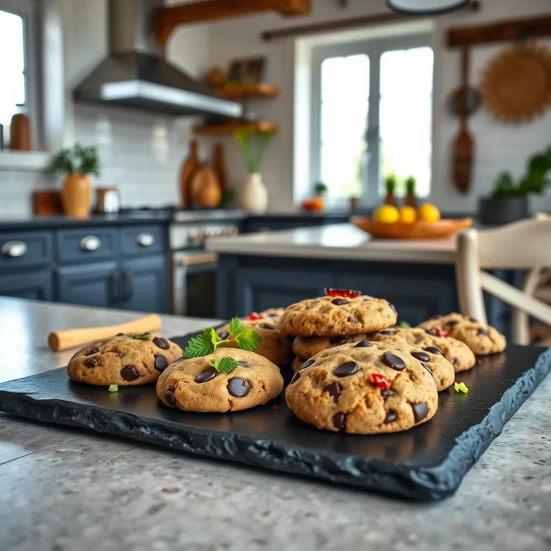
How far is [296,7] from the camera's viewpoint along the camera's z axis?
171 inches

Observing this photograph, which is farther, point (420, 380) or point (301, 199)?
point (301, 199)

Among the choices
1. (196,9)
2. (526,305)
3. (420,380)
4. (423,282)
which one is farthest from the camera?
(196,9)

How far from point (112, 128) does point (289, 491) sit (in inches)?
188

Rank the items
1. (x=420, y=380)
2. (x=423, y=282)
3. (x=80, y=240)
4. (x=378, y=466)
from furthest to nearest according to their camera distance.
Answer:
(x=80, y=240) → (x=423, y=282) → (x=420, y=380) → (x=378, y=466)

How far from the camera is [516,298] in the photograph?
157cm

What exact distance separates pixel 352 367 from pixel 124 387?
28 cm

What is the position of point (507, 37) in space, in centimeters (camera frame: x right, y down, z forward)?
(167, -171, 473)

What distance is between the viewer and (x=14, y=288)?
3350mm

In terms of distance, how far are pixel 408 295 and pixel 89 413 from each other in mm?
1634

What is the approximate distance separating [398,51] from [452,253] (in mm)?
3836

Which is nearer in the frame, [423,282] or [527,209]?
[423,282]

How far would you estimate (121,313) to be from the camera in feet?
4.57

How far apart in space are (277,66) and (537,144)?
228 cm

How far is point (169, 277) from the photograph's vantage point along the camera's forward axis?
4500 mm

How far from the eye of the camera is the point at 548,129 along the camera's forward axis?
467 cm

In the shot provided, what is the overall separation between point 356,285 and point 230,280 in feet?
1.74

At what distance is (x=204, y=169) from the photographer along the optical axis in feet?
18.9

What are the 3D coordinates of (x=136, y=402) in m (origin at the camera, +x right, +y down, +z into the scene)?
(-0.14, 0.13, 0.68)

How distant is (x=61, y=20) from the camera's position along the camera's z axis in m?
4.41

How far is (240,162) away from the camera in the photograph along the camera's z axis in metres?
5.99

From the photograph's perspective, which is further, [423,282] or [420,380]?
[423,282]

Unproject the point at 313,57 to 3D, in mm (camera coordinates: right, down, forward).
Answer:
(333, -1909, 5762)
